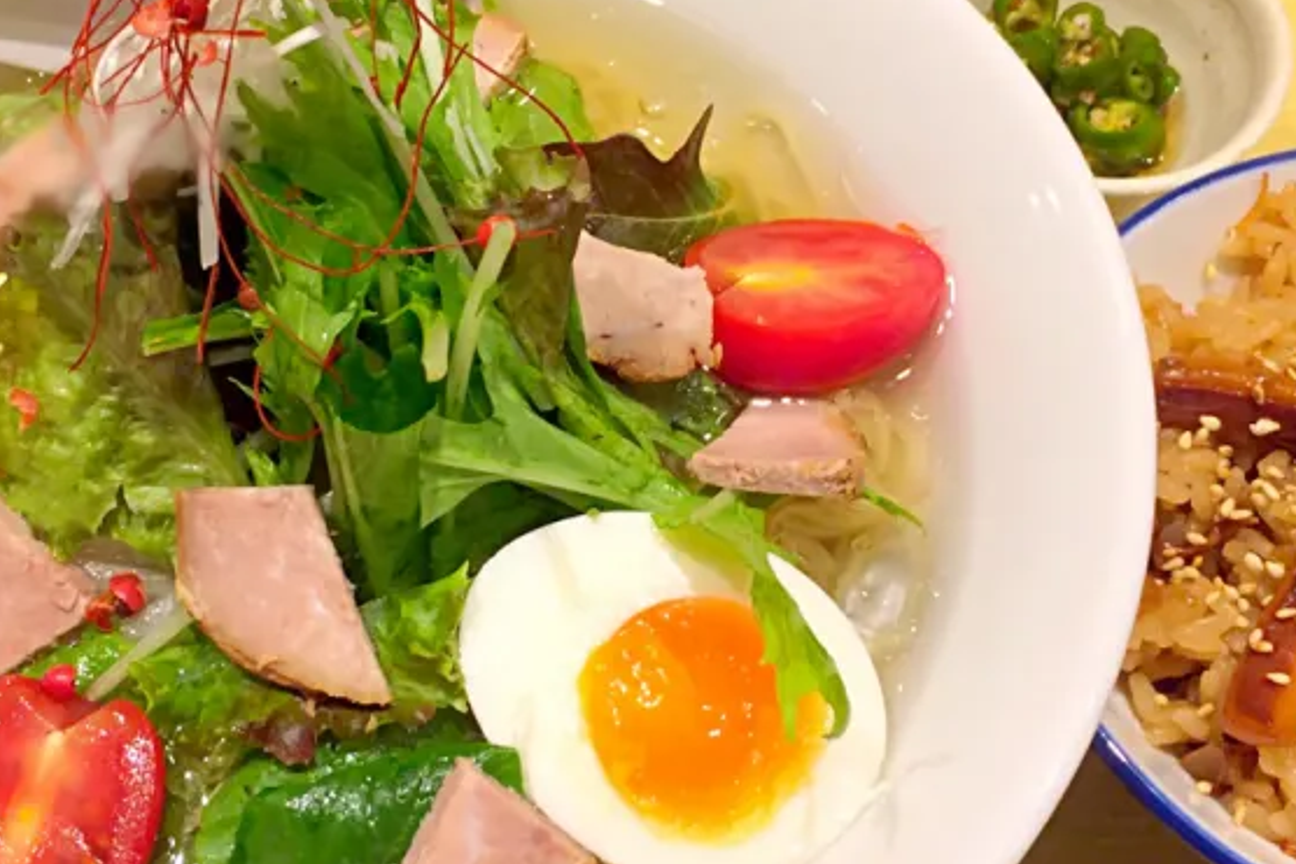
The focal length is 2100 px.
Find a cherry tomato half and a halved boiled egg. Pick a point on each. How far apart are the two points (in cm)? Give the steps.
Cherry tomato half: at (24, 830), depth ≈ 24.8 cm
Halved boiled egg: at (665, 704), depth ≈ 25.3 cm
Offset in the image plane ≈ 7.7 cm
Depth offset = 25.3 - 24.8 = 0.5 cm
Distance = sqrt(offset in the image plane^2 + depth offset^2) = sqrt(7.7^2 + 0.5^2) = 7.7 cm
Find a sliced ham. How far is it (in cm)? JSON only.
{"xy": [22, 194], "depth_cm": 28.0}
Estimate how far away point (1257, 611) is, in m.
0.27
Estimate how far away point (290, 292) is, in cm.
26.4
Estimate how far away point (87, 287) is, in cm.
26.6
